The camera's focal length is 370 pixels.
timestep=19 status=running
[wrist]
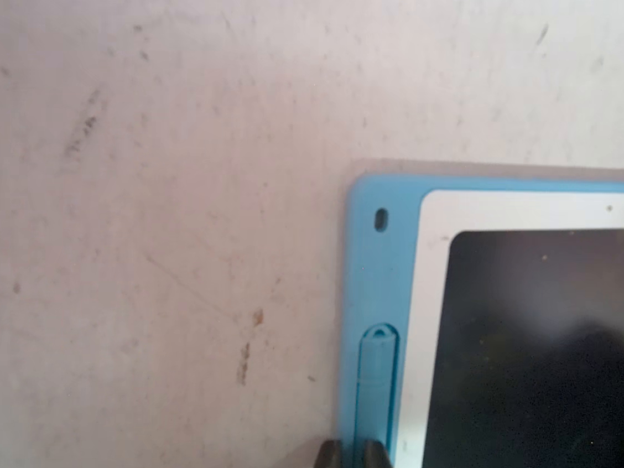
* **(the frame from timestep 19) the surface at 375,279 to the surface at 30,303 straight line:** 3 inches
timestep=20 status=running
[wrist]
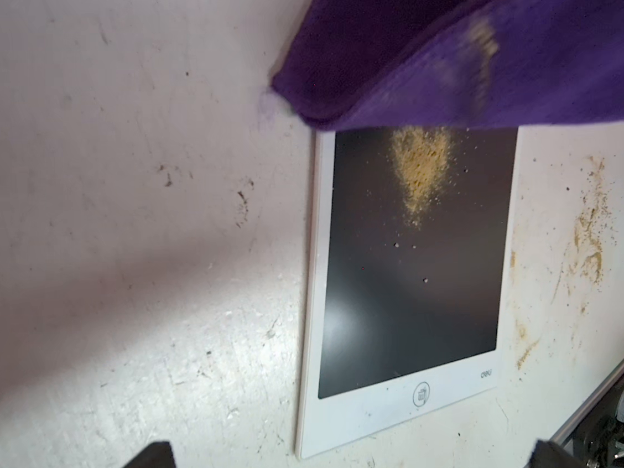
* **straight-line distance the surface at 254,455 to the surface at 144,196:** 4 inches
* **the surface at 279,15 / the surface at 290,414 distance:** 6 inches
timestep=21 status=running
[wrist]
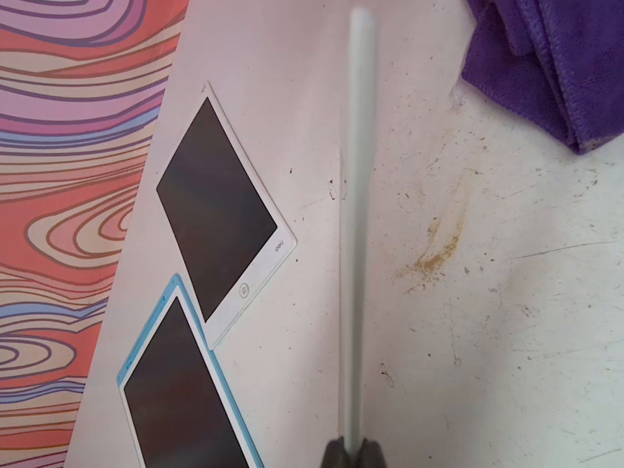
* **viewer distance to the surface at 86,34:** 20 inches
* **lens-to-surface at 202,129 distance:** 18 inches
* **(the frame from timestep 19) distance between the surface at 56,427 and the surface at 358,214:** 3 inches
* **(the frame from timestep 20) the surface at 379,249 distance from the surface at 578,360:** 10 inches
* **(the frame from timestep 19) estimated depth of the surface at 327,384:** 4 inches
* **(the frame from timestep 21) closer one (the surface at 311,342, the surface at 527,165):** The surface at 527,165
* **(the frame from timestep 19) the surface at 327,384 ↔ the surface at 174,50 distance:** 3 inches
